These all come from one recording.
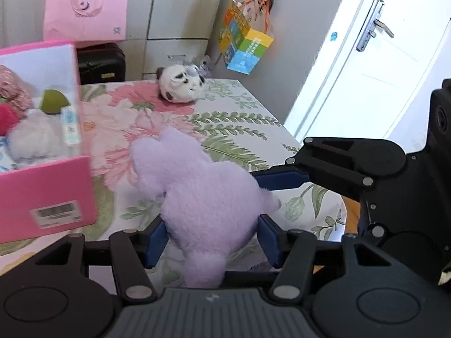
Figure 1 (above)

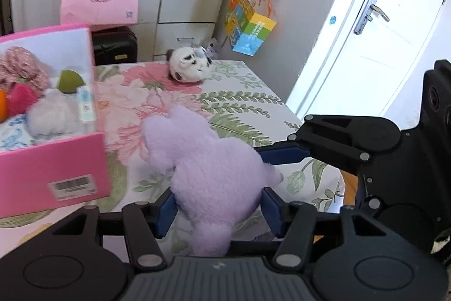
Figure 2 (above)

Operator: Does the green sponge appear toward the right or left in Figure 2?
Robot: Left
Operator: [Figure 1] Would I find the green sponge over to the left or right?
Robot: Left
